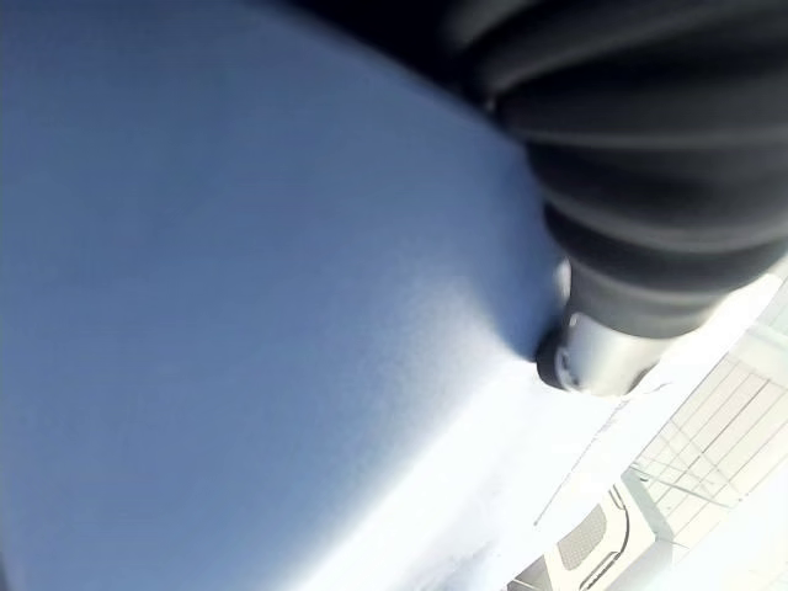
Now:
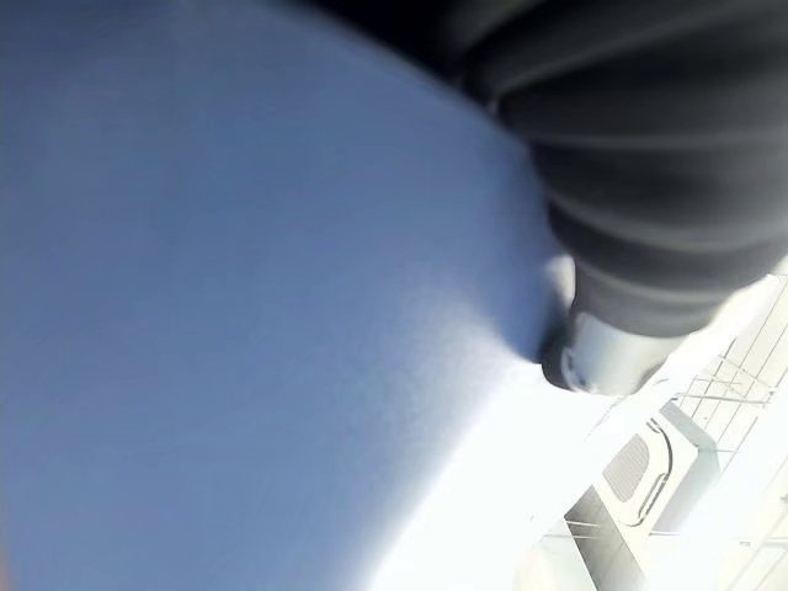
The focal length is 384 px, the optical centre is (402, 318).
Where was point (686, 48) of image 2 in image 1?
on the gripper
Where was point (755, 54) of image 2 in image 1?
on the gripper
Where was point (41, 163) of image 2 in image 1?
out of view
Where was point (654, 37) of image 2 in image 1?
on the gripper
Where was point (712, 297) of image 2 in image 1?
on the gripper
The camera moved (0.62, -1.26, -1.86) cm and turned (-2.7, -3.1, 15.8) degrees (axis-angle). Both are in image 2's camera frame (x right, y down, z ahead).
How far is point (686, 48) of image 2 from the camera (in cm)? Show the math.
Same point in image 1: it moves with the camera, so can't triangulate
Depth by eye ≈ 4.2 cm
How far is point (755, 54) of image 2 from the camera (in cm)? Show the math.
Same point in image 1: it moves with the camera, so can't triangulate
Depth by eye ≈ 4.0 cm
